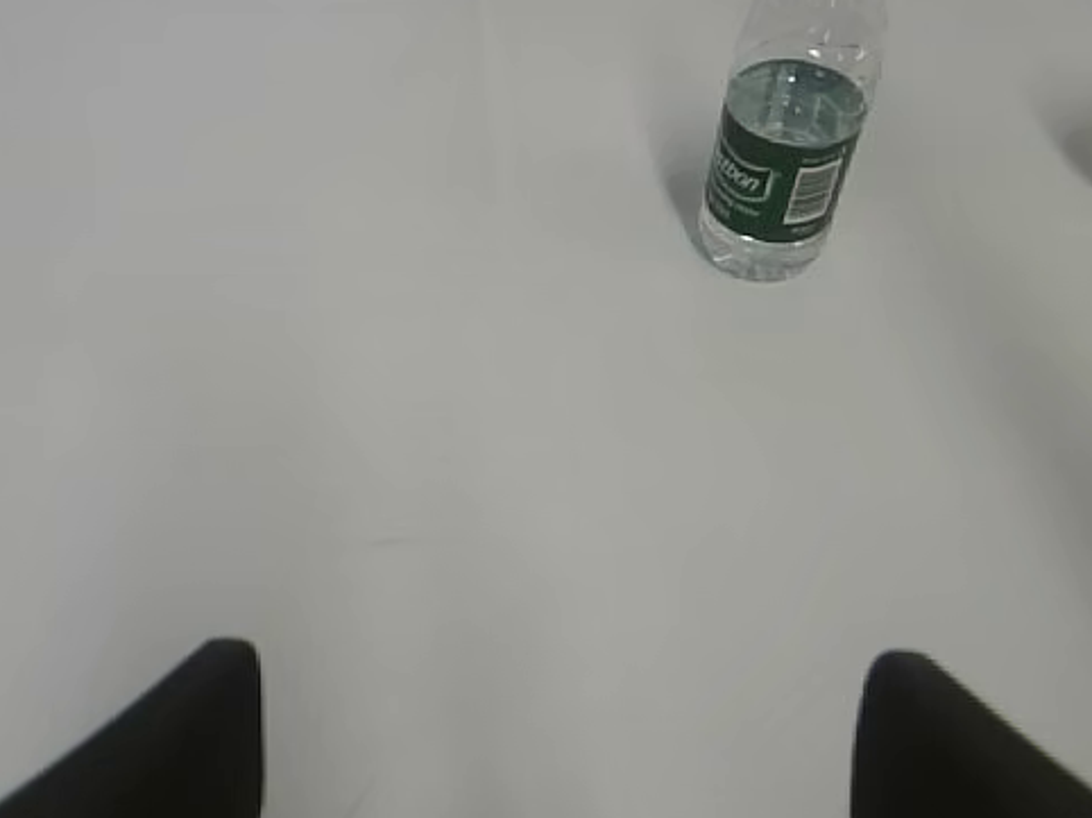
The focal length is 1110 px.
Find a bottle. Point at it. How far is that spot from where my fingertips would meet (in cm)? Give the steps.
Where the fingertips would meet: pixel (571, 698), depth ≈ 12.0 cm
Bottle: pixel (809, 46), depth ≈ 42.3 cm
Forward = object depth − fingertip depth = 42.3 − 12.0 = 30.3 cm
Right of the fingertips ≈ 9.6 cm
Down from the fingertips ≈ -16.7 cm
Total distance = √(forward² + right² + down²) = √(30.3² + 9.6² + (-16.7)²) = 35.9 cm
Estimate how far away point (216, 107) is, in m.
0.57
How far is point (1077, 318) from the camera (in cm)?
50.0
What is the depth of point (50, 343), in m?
0.46
